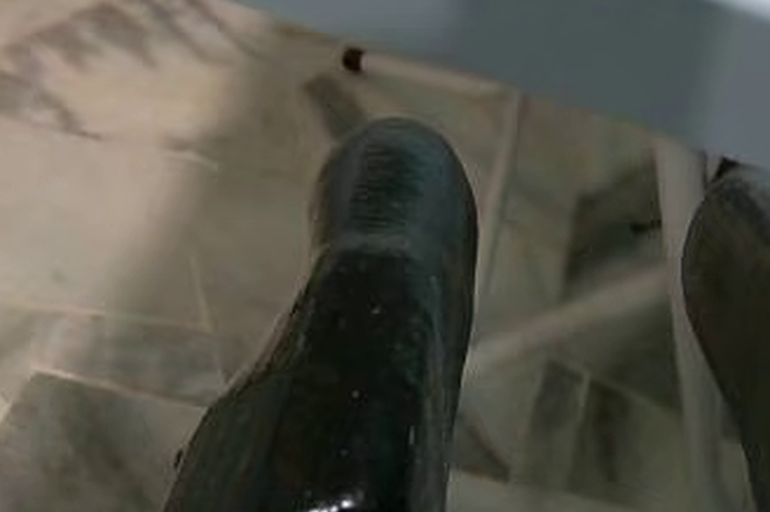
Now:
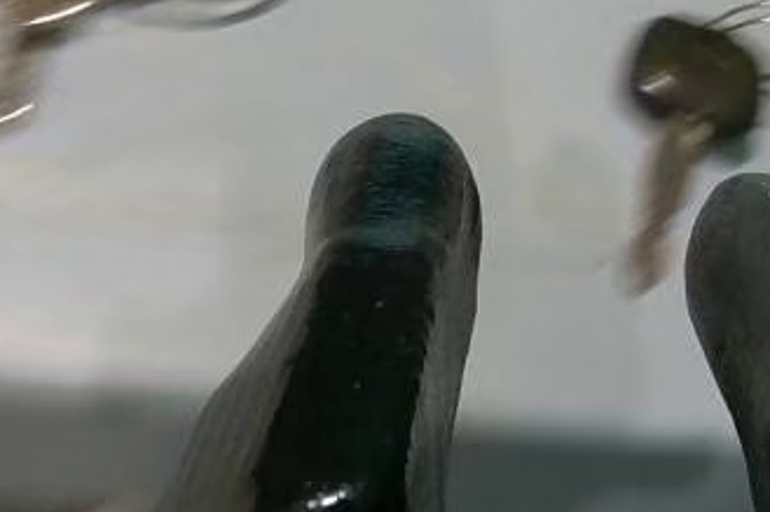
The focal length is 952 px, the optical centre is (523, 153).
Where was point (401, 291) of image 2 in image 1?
on the gripper
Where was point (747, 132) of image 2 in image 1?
out of view
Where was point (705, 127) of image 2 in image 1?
out of view
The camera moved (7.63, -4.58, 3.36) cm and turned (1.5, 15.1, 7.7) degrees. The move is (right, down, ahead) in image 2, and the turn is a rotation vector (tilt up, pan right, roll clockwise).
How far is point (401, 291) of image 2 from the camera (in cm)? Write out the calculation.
Same point in image 1: it moves with the camera, so can't triangulate
Depth ≈ 6.9 cm
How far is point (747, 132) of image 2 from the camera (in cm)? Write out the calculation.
Same point in image 1: out of view, so can't triangulate
Depth ≈ 26.0 cm
